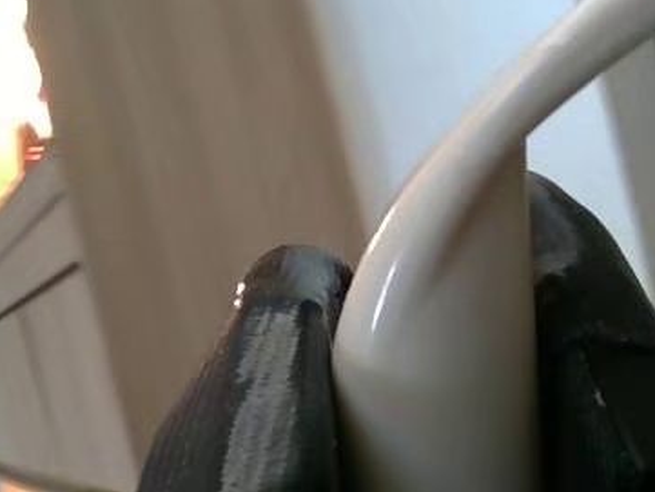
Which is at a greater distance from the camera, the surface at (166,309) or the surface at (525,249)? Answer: the surface at (166,309)
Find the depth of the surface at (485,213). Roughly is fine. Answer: about 0.06 m
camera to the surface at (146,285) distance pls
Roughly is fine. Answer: about 0.87 m
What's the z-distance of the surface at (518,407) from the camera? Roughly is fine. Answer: about 0.06 m
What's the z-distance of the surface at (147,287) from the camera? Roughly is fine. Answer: about 0.87 m
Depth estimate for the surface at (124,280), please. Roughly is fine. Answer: about 0.85 m
